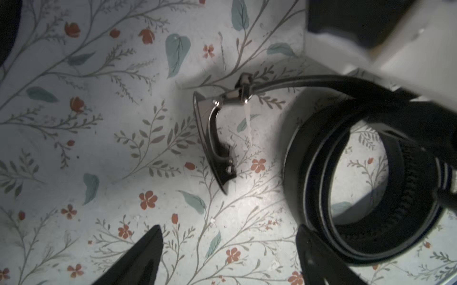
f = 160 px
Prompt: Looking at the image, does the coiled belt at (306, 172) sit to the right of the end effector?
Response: yep

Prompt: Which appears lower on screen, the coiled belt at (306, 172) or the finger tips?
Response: the finger tips

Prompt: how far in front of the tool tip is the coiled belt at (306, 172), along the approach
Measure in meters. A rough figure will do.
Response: 0.04

